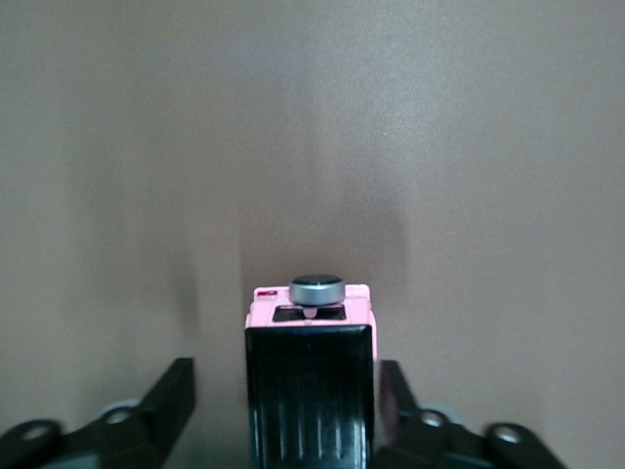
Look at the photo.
Prompt: Is the point at column 370, row 69 nearer to the point the photo was taken from than the jeep near column 311, row 375? Answer in JSON.
Response: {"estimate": false}

Prompt: Tell me the distance from the viewpoint to the point at column 461, row 402. Report lengths in m. Answer in JSON.
Response: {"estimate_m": 0.174}

Prompt: What distance separates the point at column 610, row 321 from the camera? Report lengths in m. Answer in JSON.
Response: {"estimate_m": 0.172}

Prompt: How far away from the viewer does the point at column 356, row 60 sit? Report lengths in m. Answer in JSON.
Response: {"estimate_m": 0.165}

